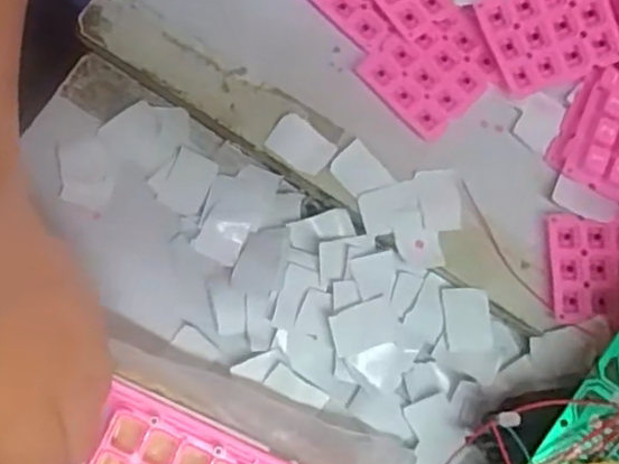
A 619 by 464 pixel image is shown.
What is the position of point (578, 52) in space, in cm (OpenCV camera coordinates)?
(12.7, -8.6, 33.3)

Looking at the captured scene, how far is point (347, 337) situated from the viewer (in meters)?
0.311

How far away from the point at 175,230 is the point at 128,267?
0.091 ft

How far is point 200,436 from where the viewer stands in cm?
27.6

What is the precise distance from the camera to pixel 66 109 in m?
0.325

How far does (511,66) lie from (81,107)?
206 millimetres

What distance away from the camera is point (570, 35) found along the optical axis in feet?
1.087

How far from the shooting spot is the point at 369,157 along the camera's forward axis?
32.5 centimetres

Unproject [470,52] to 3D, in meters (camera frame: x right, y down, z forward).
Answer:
(0.077, -0.086, 0.334)

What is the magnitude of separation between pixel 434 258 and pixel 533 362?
6.6cm

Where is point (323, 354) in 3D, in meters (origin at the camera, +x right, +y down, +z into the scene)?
(0.006, 0.057, 0.320)

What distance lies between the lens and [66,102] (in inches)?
12.84

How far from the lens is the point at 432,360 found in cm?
32.6

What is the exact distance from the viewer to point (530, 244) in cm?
32.9

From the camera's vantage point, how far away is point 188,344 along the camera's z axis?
316 millimetres

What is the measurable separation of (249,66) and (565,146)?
0.154m

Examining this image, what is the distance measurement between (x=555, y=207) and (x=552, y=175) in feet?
0.053

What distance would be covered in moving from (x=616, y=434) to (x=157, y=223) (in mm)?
218
